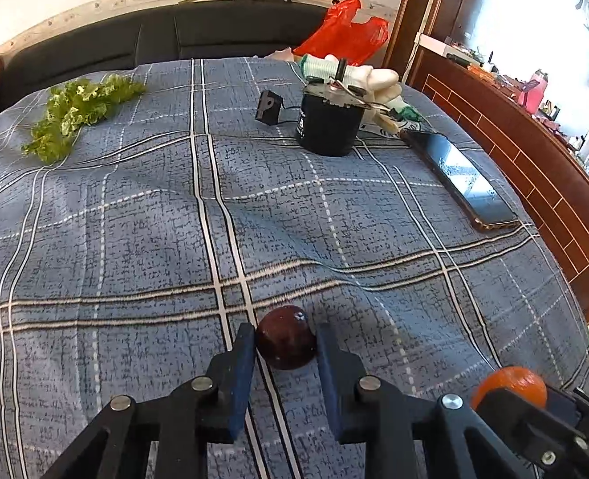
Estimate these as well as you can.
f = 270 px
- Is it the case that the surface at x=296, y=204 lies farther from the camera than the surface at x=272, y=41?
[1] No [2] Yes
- [1]
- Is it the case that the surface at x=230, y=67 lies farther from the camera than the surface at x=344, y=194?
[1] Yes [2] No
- [1]
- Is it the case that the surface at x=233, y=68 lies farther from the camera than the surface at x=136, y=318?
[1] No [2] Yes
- [2]
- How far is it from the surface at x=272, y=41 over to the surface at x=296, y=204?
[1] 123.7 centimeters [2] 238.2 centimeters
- [1]
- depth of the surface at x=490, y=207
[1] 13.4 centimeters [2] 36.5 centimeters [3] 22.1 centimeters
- [3]
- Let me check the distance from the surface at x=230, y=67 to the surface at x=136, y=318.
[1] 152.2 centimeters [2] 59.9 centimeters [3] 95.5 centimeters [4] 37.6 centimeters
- [4]
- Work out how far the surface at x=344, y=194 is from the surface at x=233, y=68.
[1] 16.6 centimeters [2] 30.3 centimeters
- [2]
